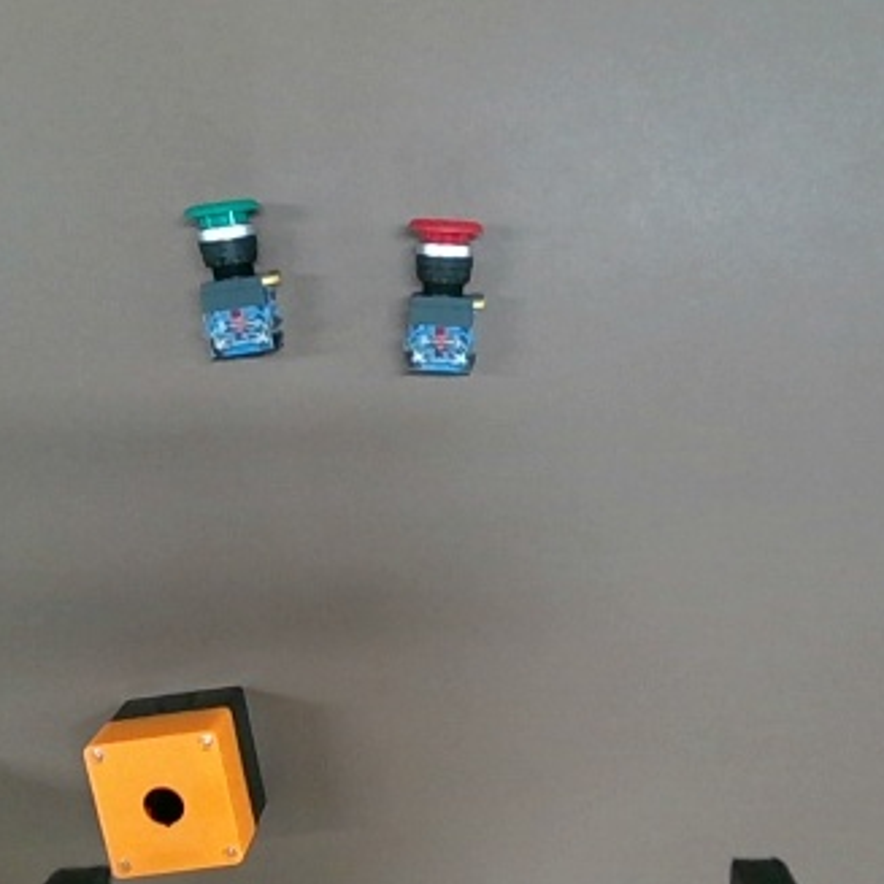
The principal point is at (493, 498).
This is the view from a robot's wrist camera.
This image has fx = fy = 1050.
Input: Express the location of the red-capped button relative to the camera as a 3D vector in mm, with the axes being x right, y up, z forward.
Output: (-28, 135, 526)
